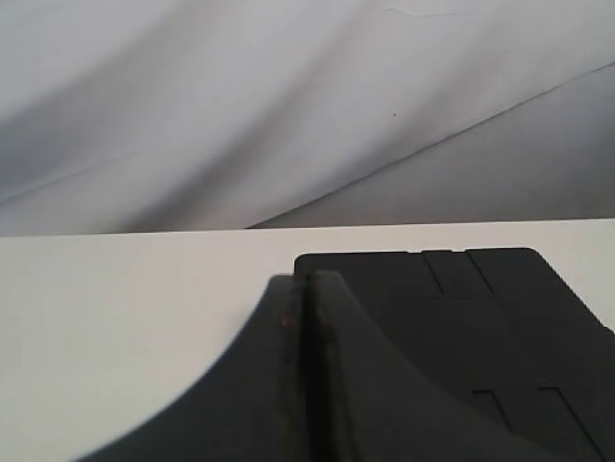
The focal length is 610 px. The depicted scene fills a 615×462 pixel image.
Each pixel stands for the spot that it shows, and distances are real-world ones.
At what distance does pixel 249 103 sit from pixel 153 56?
0.480 feet

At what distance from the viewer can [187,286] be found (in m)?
0.604

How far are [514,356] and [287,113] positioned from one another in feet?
1.869

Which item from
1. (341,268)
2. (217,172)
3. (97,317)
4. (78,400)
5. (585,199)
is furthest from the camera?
(585,199)

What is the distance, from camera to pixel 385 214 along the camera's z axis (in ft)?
3.284

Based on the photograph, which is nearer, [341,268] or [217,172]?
[341,268]

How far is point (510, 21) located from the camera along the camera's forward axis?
0.858 meters

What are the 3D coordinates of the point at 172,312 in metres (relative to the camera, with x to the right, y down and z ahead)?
(-0.122, 0.073, 0.563)

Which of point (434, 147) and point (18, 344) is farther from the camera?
point (434, 147)

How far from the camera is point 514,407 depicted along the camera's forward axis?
0.357 m

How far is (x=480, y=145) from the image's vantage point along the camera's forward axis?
37.48 inches

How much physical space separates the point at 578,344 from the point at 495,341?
0.169 ft

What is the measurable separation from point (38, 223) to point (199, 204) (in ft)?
0.790

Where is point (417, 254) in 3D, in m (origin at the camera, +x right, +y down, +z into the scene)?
(0.093, 0.020, 0.528)

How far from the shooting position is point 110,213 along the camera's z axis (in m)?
0.933

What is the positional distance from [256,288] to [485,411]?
28.5 centimetres

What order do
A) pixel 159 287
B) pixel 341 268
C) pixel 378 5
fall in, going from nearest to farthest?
pixel 341 268
pixel 159 287
pixel 378 5

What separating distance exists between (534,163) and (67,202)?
28.37 inches

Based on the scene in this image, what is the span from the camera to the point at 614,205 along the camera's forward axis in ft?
3.372

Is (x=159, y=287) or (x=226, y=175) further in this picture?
(x=226, y=175)

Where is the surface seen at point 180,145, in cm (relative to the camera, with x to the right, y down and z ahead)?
(-18.5, -12.4, 89.0)

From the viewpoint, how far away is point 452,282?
0.485m

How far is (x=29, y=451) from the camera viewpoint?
41.7 cm
